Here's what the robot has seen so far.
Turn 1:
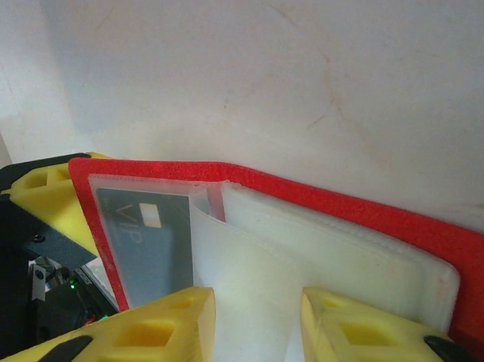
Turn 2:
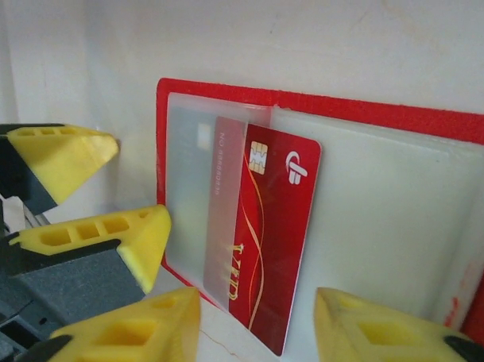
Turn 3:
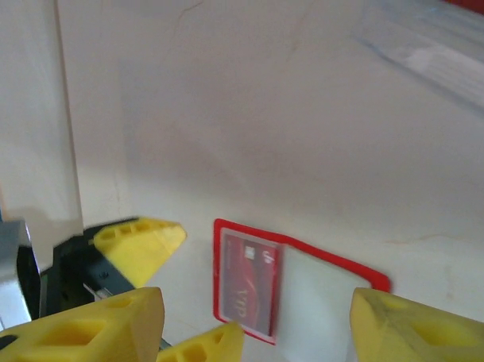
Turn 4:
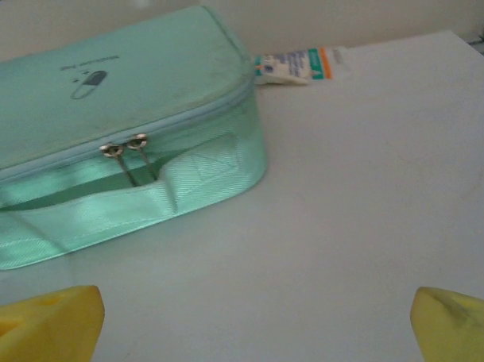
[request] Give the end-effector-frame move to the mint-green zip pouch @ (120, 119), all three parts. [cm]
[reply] Left by 8.5 centimetres / up by 2.5 centimetres / forward by 12.2 centimetres
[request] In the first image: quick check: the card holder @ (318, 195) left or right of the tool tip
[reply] Right
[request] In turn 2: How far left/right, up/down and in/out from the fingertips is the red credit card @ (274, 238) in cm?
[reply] Right by 0.7 centimetres / up by 0.1 centimetres / forward by 3.2 centimetres
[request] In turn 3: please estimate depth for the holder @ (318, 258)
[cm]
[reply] 23.3 centimetres
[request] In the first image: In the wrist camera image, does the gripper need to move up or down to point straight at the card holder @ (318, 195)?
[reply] Up
